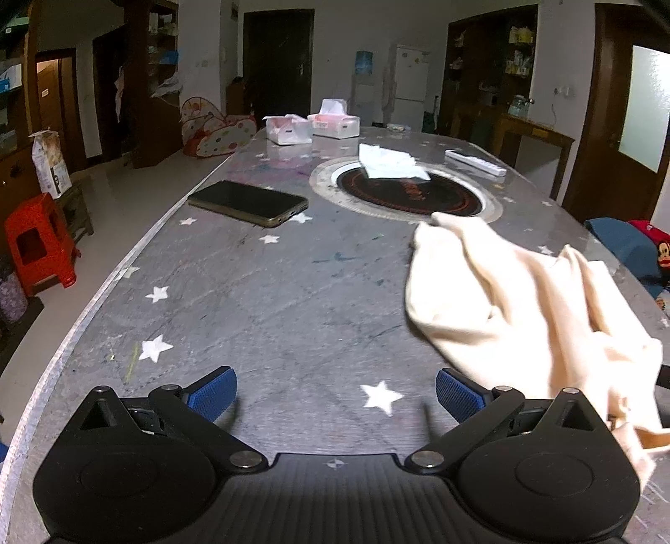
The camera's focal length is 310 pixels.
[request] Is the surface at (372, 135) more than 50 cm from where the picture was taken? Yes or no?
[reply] Yes
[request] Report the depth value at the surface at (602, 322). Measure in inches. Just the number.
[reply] 7.6
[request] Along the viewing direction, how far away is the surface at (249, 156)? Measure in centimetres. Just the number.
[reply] 58.8
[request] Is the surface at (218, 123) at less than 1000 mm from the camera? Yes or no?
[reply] No
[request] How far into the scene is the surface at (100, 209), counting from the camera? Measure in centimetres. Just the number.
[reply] 203.3
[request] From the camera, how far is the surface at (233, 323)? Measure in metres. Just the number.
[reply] 0.219
